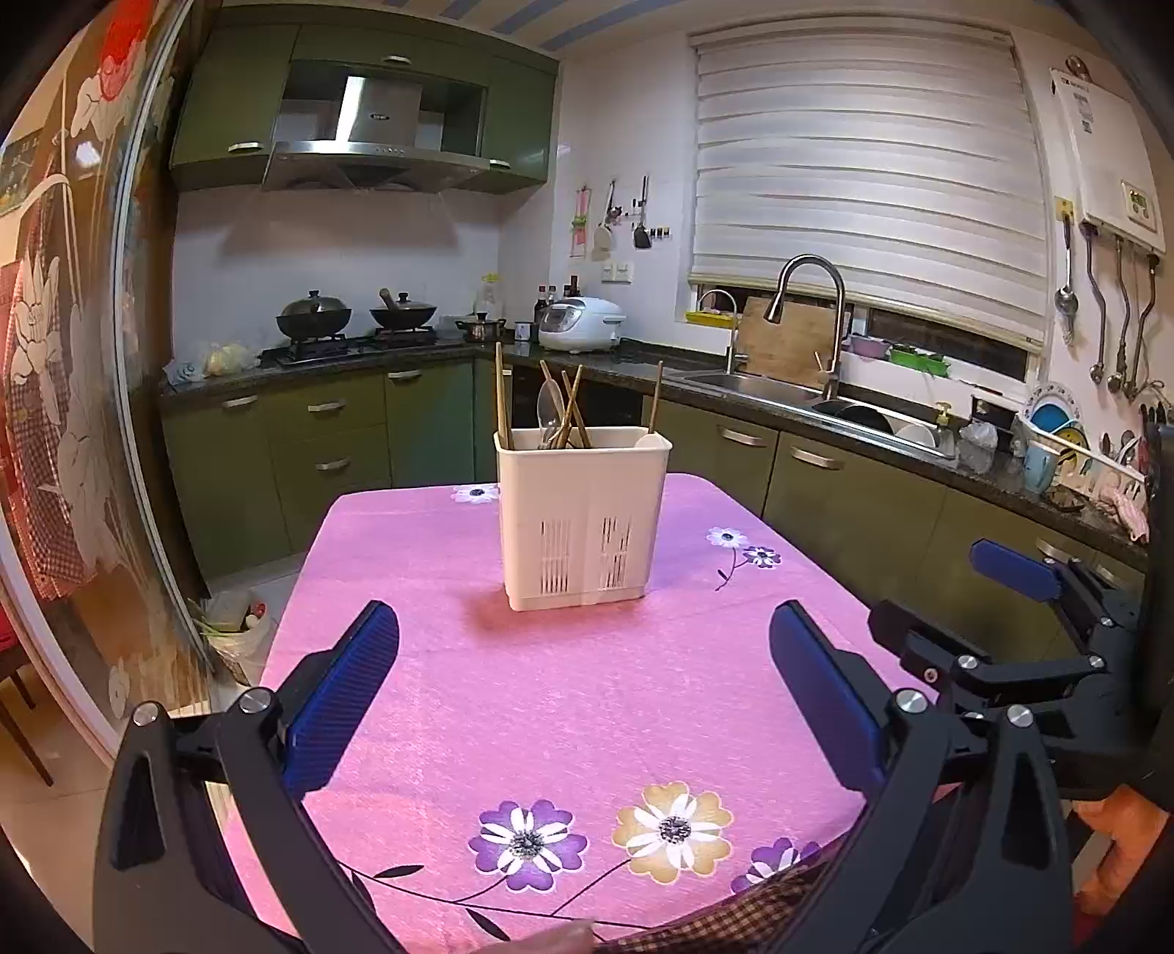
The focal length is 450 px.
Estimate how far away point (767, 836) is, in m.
0.198
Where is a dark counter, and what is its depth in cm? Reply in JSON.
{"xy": [761, 412], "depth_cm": 97.3}
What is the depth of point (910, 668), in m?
0.112
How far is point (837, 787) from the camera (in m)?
0.223
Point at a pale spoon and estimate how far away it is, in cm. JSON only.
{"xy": [551, 412], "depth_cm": 38.2}
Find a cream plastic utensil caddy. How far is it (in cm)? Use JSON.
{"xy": [584, 518], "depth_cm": 37.9}
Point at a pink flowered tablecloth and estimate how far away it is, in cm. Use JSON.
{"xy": [558, 705], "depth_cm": 30.6}
